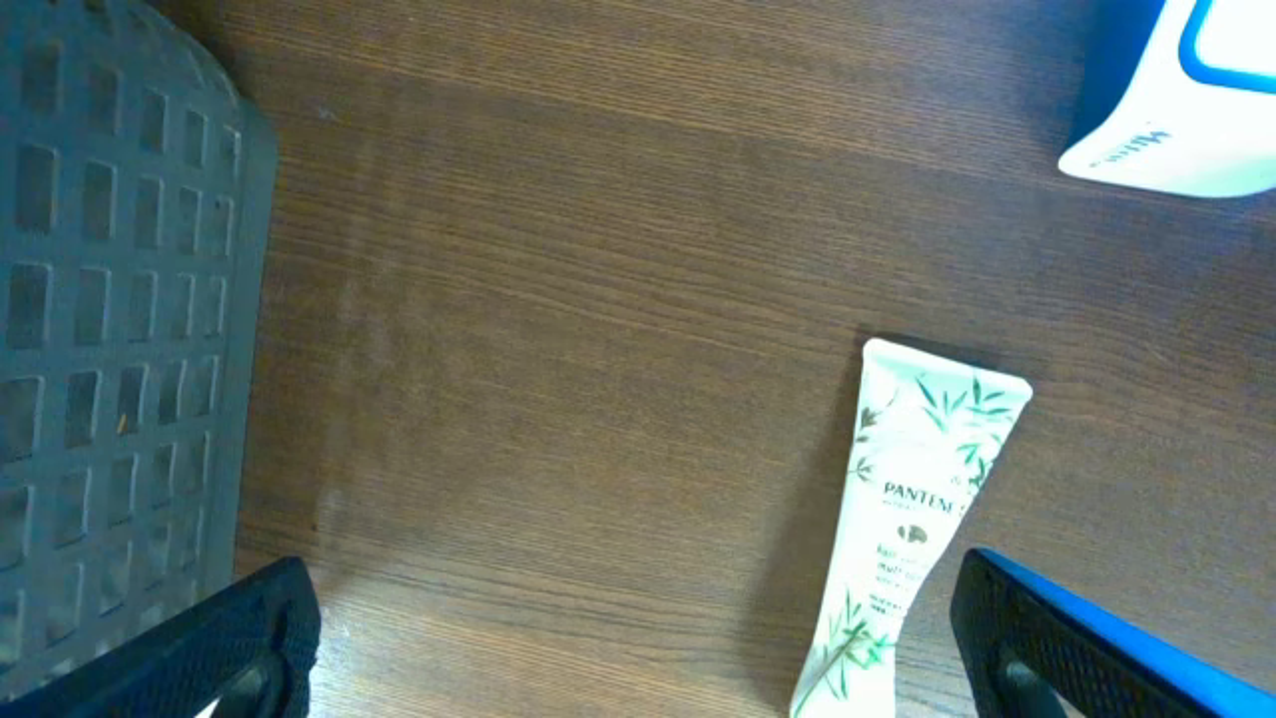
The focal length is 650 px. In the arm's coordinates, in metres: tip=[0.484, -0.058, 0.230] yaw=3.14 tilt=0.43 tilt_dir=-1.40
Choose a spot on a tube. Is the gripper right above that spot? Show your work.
Tube: pixel (942, 407)
Spot straight below the gripper: (675, 413)
Gap right in the picture: about 0.123 m
Gap up in the picture: about 0.008 m
Picture right, in the arm's axes = (cos(yaw), sin(yaw)) = (cos(3.14), sin(3.14)) = (-1.000, 0.002)
Picture up, in the arm's axes = (-sin(yaw), cos(yaw)) = (-0.002, -1.000)
Move = gap right * picture right + gap up * picture up = 0.123 * (-1.000, 0.002) + 0.008 * (-0.002, -1.000) = (-0.123, -0.008) m
Target = tip + move = (0.484, -0.058) + (-0.123, -0.008) = (0.361, -0.066) m
Distance to move = sqrt((-0.123)^2 + (-0.008)^2) = 0.123 m
Lined up (within 0.02 m)? 0.123 >= 0.02, so no
